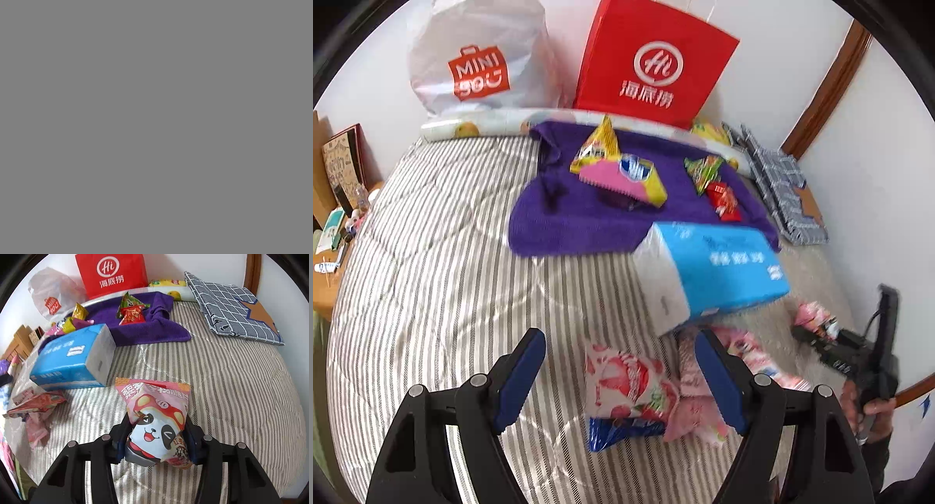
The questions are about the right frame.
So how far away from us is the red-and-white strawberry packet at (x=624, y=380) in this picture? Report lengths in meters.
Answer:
About 0.145 meters
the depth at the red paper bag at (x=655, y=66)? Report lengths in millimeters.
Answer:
About 288 millimeters
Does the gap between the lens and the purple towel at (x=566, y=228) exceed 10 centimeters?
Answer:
Yes
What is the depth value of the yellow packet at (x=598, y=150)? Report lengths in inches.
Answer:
About 11.0 inches
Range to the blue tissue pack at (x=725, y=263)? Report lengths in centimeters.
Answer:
About 19.6 centimeters
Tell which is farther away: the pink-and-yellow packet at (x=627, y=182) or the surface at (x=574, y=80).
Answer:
The surface at (x=574, y=80)
